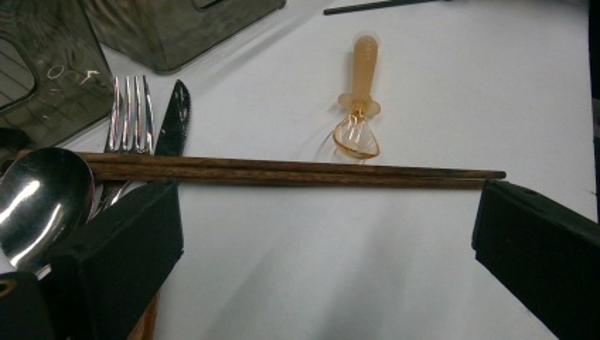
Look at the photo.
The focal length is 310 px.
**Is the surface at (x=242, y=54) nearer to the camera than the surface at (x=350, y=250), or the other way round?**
surface at (x=350, y=250)

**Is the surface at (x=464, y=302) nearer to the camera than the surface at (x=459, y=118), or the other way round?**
surface at (x=464, y=302)

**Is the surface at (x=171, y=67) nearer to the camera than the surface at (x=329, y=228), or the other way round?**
surface at (x=329, y=228)

